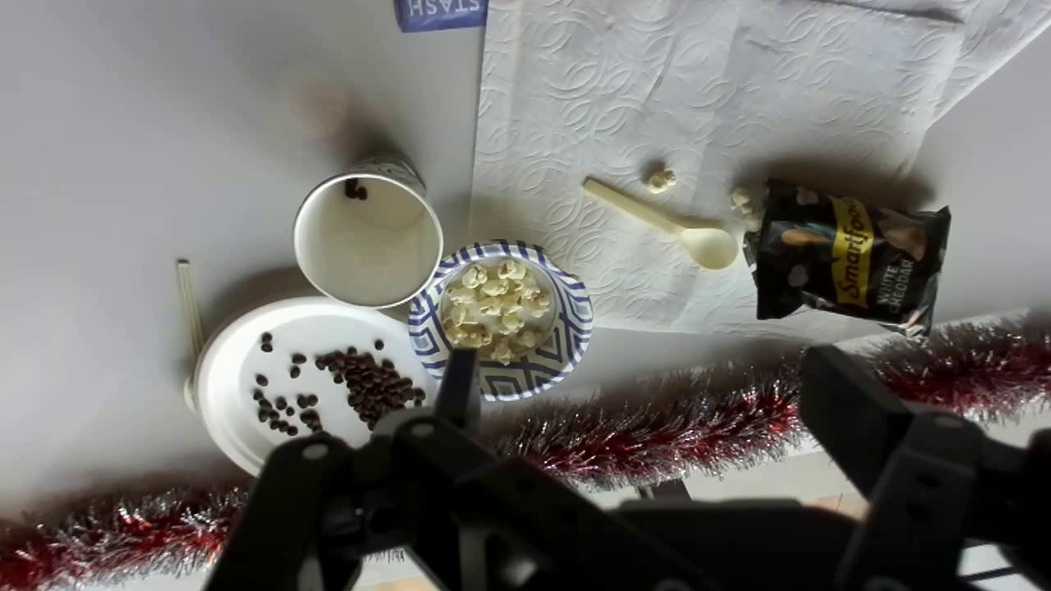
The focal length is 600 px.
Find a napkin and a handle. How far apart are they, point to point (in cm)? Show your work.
Napkin: pixel (706, 87), depth ≈ 45.7 cm
Handle: pixel (596, 190), depth ≈ 48.1 cm
Gap in the image plane ≈ 10.9 cm
Depth gap = 48.1 - 45.7 = 2.4 cm
Distance = √(gap in the image plane² + depth gap²) = √(10.9² + 2.4²) = 11.2 cm
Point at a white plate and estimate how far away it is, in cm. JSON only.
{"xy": [315, 325], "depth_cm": 50.8}
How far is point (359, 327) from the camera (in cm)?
51.3
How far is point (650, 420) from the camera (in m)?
0.585
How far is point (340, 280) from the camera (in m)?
0.389
